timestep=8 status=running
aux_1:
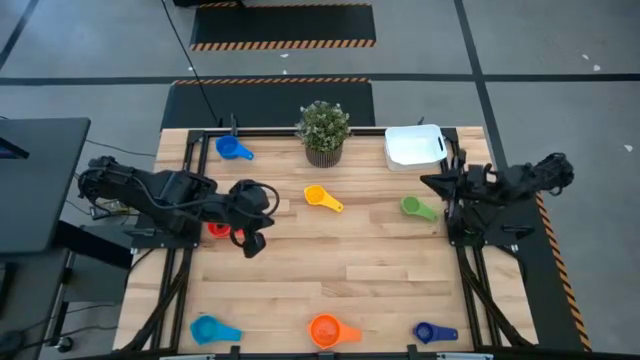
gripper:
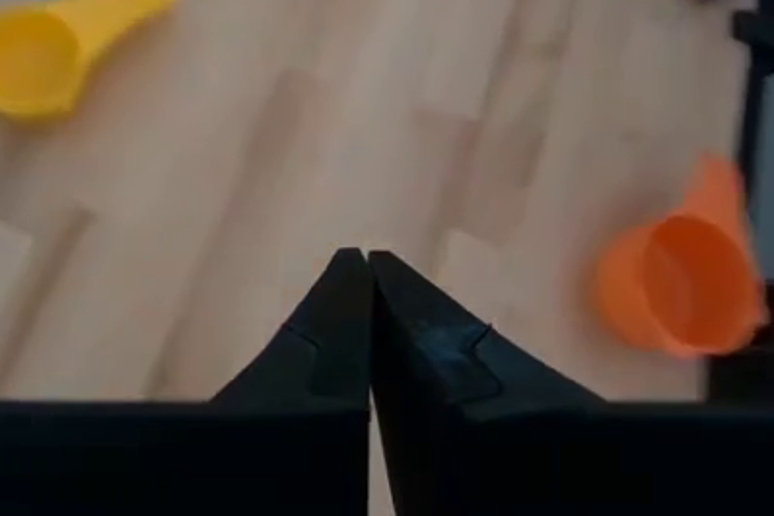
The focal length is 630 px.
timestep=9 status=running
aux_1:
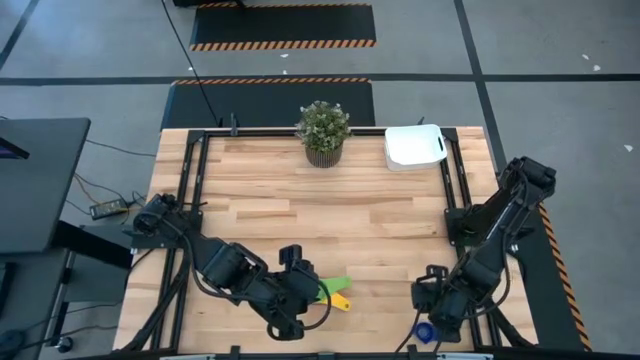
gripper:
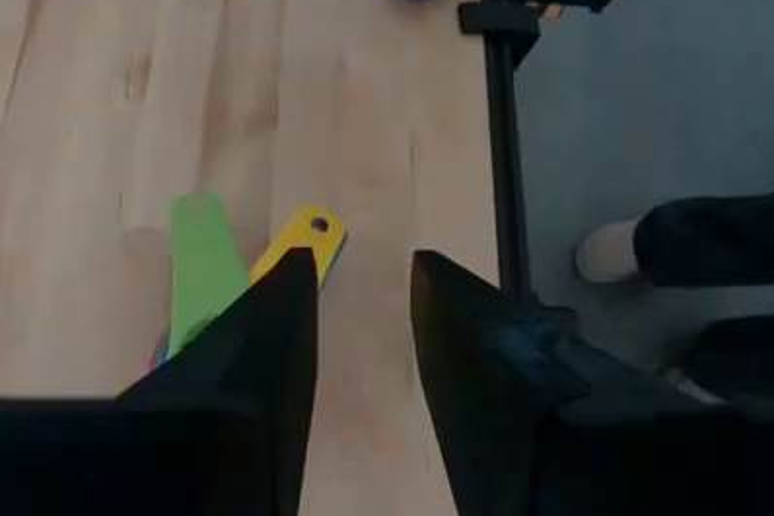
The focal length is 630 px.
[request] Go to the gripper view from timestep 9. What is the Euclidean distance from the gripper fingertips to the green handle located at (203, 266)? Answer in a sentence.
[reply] Distance from the claw tips to the green handle located at (203, 266) is estimated at 23.3 centimetres.
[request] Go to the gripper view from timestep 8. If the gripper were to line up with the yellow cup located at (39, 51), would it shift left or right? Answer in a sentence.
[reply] Relative to my fingers, the yellow cup located at (39, 51) is on my left.
